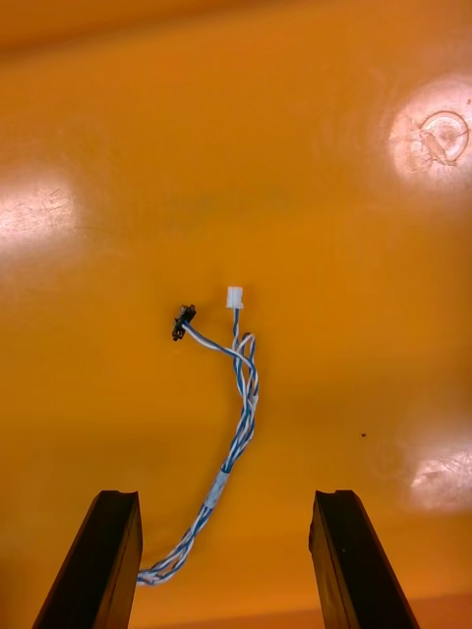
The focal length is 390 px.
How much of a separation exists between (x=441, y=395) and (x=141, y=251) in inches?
5.45

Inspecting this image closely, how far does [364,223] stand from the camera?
148 millimetres

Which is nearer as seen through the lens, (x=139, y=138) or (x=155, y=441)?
(x=139, y=138)

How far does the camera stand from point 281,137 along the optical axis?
14.1 centimetres

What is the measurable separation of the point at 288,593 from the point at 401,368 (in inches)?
5.01

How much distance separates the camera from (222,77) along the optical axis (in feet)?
0.451

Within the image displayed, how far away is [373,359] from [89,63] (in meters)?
0.156

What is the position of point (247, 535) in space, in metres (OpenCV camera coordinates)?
(0.009, 0.105, 0.183)

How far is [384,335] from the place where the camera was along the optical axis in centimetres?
15.8

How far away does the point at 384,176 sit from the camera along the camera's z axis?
0.471 ft

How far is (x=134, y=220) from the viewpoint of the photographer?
0.491 feet

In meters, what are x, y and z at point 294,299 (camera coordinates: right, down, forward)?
(0.027, -0.006, 0.155)

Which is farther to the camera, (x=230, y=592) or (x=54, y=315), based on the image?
(x=230, y=592)

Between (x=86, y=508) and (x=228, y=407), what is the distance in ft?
0.283

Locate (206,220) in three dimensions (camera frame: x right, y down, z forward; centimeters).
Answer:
(-0.8, -3.6, 14.9)

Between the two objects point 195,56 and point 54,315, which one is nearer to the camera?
point 195,56

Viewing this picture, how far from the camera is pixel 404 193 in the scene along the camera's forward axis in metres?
0.145

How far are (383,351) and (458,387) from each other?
3.7 cm

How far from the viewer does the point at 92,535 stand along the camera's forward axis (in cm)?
8.7

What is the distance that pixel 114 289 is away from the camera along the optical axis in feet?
0.512

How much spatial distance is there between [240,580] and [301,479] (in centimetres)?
6.5
